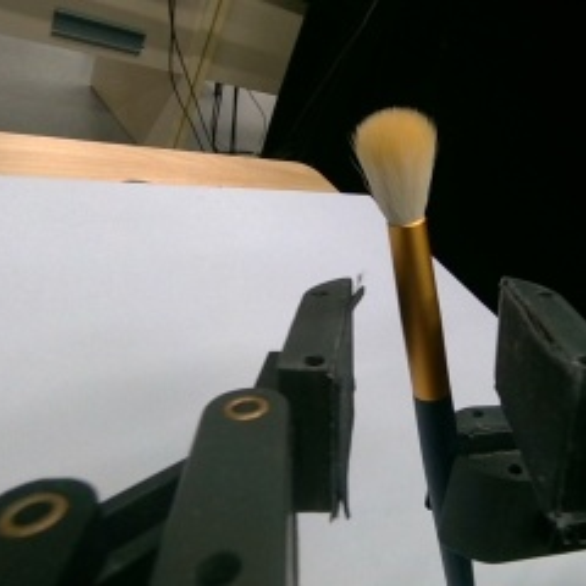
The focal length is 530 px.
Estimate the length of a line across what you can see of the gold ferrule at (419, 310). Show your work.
Physical size ≈ 3.5 cm
Edges: (406, 225), (433, 399)
Size in pixels = √((433 - 406)² + (399 - 225)²) = 176 px
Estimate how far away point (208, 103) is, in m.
1.639
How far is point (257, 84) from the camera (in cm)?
164.1
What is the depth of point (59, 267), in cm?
30.2
